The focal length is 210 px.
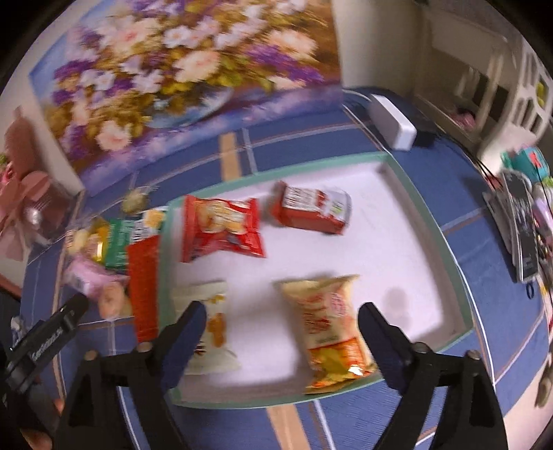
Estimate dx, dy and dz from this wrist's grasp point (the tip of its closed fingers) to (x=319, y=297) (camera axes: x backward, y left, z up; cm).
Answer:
(-3.0, -3.0, -0.5)

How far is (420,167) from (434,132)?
8.0 centimetres

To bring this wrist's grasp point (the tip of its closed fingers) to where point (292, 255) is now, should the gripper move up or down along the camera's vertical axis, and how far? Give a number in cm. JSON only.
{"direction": "up", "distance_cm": 2.4}

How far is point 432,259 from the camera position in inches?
7.40

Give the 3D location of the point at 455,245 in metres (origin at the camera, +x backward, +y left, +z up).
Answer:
(-0.194, -0.213, -0.002)

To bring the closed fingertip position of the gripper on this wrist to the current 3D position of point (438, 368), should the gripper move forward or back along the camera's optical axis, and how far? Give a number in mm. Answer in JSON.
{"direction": "back", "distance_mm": 79}

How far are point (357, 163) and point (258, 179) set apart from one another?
0.413ft

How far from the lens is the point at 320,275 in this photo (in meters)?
0.20

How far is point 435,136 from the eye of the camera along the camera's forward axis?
0.25m

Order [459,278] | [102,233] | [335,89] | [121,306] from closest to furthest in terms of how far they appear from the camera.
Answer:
[459,278] → [121,306] → [102,233] → [335,89]

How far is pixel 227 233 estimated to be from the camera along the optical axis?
0.624 feet

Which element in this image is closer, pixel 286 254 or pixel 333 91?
pixel 286 254

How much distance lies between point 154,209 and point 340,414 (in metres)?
0.32

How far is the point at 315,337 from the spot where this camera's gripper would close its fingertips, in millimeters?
49

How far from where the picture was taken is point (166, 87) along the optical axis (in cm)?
24.5

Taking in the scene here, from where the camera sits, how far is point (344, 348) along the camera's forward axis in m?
0.13

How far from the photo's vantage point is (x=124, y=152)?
30.7 cm

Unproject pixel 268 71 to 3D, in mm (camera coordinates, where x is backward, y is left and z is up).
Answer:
(-266, 19, 285)

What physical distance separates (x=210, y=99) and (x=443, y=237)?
0.39 metres

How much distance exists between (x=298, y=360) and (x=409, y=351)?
0.13 meters

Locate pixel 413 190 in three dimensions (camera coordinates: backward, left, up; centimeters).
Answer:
(-20.6, -15.5, 6.2)

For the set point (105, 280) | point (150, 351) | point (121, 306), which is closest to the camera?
point (150, 351)

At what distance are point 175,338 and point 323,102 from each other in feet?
1.34

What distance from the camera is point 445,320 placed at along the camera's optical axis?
6.25 inches

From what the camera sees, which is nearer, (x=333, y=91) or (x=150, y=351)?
(x=150, y=351)

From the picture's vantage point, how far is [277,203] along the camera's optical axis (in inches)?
8.69
